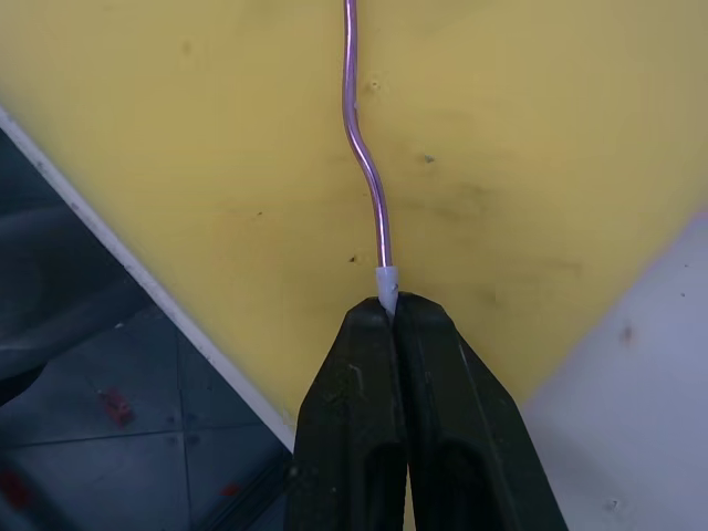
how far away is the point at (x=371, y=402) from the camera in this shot I'd estimate 6.5 centimetres.
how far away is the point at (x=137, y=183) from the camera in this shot I'd estimate 10.0 centimetres.
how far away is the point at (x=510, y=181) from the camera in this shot I'd estimate 10.3 centimetres.
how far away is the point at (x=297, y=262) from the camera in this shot I'd estimate 10.0 centimetres.
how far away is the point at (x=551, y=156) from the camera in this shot I'd estimate 10.3 centimetres.
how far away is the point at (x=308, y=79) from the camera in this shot I'd estimate 10.1 centimetres.
